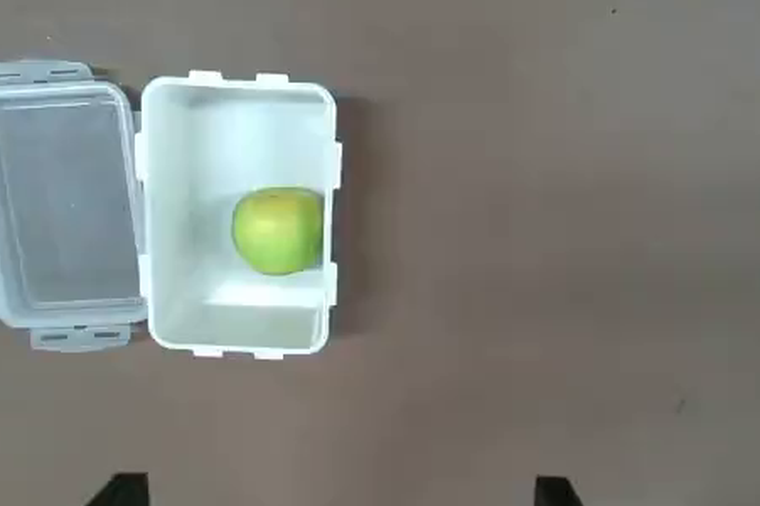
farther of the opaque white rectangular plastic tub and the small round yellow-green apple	opaque white rectangular plastic tub
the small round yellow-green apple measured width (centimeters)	7
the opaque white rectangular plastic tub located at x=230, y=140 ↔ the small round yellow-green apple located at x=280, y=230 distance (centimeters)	14
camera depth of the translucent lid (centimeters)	62
